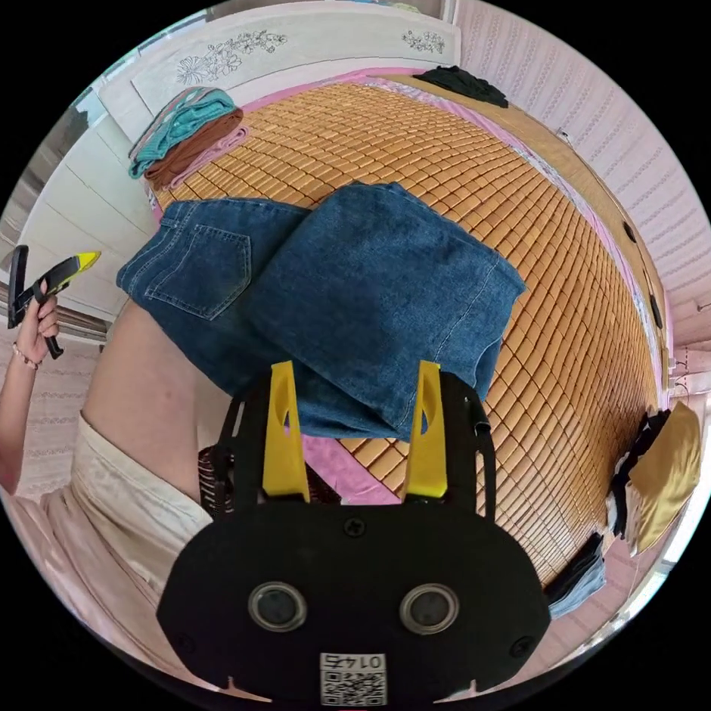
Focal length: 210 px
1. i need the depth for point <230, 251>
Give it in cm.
22.1
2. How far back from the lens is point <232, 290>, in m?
0.214
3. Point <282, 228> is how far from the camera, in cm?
22.7
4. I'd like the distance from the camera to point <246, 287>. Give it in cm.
21.4
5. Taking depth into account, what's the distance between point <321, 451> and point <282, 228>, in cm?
26.2
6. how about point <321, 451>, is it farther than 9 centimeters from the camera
Yep.
